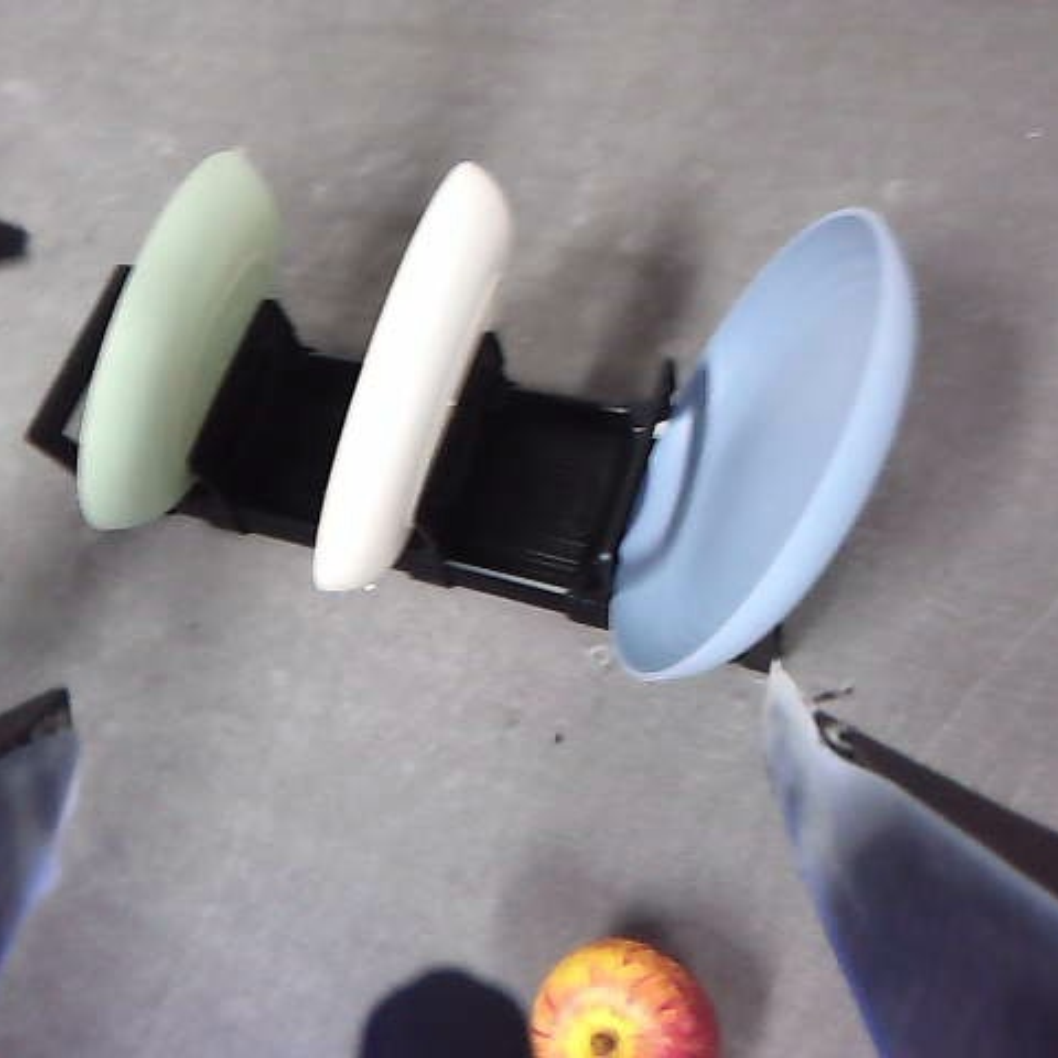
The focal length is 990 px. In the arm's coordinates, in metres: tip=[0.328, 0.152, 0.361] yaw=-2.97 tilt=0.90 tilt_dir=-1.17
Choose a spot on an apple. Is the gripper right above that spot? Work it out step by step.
Apple: at (618, 1001)
Going straight down, the gripper lands at: (627, 943)
Offset right in the image ≈ -0.005 m
Offset up in the image ≈ -0.021 m
Image right, in the arm's axes = (cos(yaw), sin(yaw)) = (cos(-2.97), sin(-2.97)) = (-0.985, -0.171)
Image up, in the arm's axes = (-sin(yaw), cos(yaw)) = (0.171, -0.985)
Move = offset right × image right + offset up × image up = -0.005 × (-0.985, -0.171) + (-0.021) × (0.171, -0.985) = (0.001, 0.022) m
New position = tip + move = (0.328, 0.152) + (0.001, 0.022) = (0.329, 0.174) m
Distance to move = √(0.001² + 0.022²) = 0.022 m
Lined up (within 0.02 m)? 0.022 ≥ 0.02, so no
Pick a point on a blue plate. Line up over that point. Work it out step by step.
Blue plate: at (770, 452)
Going straight down, the gripper lands at: (627, 943)
Offset right in the image ≈ 0.077 m
Offset up in the image ≈ 0.181 m
Image right, in the arm's axes = (cos(yaw), sin(yaw)) = (cos(-2.97), sin(-2.97)) = (-0.985, -0.171)
Image up, in the arm's axes = (-sin(yaw), cos(yaw)) = (0.171, -0.985)
Move = offset right × image right + offset up × image up = 0.077 × (-0.985, -0.171) + 0.181 × (0.171, -0.985) = (-0.045, -0.191) m
New position = tip + move = (0.328, 0.152) + (-0.045, -0.191) = (0.283, -0.039) m
Distance to move = √((-0.045)² + (-0.191)²) = 0.196 m
Lined up before moving (within 0.02 m)? 0.196 ≥ 0.02, so no
